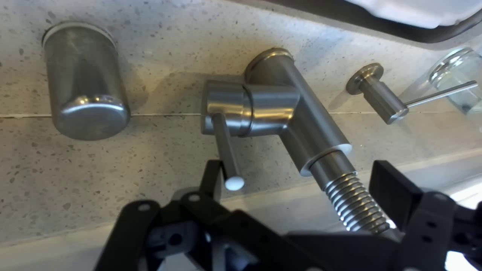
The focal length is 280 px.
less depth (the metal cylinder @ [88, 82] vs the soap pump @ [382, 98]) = the metal cylinder
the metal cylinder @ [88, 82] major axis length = 7.7 centimeters
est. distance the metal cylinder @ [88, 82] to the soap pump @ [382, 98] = 31.9 centimeters
